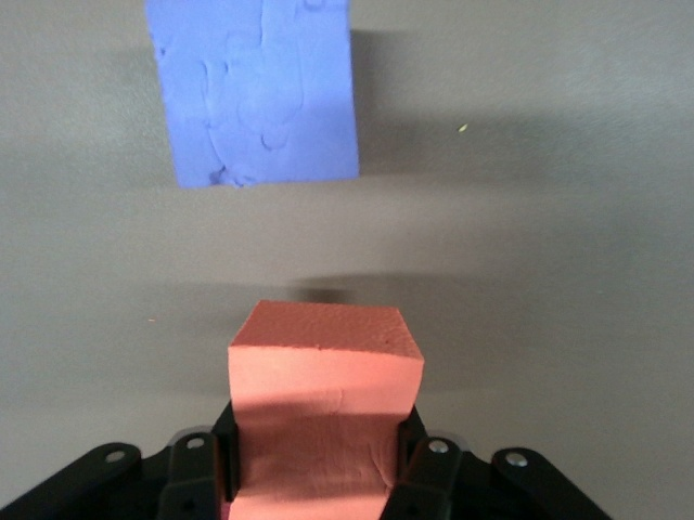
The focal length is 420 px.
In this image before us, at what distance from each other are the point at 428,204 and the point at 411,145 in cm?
2.9

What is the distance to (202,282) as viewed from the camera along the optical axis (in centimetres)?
21.6

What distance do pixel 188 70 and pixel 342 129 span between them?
0.05m

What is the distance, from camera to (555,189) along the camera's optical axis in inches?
7.88

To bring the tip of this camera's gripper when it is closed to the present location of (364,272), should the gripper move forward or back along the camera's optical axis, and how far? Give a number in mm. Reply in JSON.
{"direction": "forward", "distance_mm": 49}

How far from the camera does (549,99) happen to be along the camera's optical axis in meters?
0.19

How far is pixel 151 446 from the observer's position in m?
0.25

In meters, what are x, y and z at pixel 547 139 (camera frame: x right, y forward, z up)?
(0.091, 0.193, 0.058)

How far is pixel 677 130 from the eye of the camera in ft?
0.63

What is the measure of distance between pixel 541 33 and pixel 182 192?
178 mm

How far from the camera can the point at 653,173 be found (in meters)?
0.20

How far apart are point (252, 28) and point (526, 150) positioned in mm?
132

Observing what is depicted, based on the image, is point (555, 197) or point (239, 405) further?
point (555, 197)

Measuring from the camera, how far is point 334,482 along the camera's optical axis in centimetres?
14.1

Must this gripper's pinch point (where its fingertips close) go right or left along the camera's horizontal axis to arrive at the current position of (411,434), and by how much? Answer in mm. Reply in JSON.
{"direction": "right", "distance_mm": 29}

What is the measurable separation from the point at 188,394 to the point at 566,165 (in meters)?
0.23

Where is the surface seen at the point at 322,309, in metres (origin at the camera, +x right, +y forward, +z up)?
(-0.011, 0.170, -0.018)

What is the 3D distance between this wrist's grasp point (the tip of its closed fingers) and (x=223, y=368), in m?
0.09

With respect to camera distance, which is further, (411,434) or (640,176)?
(640,176)

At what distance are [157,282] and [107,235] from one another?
0.03 m

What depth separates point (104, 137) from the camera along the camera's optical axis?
0.639ft

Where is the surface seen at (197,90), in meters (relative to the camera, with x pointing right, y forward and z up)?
(-0.048, 0.131, 0.055)

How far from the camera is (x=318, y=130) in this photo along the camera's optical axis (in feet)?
0.45

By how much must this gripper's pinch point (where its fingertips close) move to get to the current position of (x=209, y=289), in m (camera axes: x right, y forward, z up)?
(-0.062, 0.053, 0.049)
